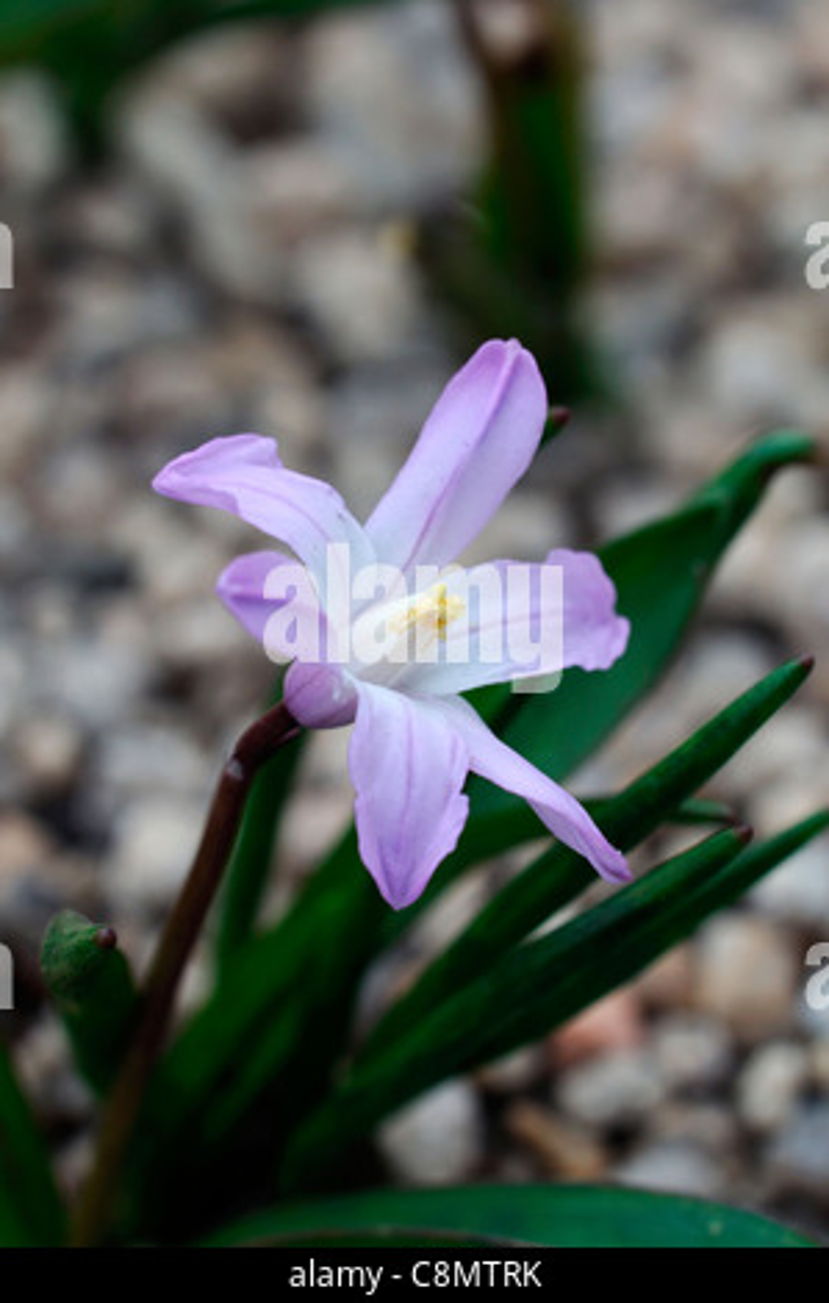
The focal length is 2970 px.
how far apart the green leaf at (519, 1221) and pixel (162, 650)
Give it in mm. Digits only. 114
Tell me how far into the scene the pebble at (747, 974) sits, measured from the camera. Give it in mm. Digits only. 275
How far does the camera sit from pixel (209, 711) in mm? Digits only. 307
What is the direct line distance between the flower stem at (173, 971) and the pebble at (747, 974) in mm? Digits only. 84
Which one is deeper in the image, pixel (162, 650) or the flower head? pixel (162, 650)
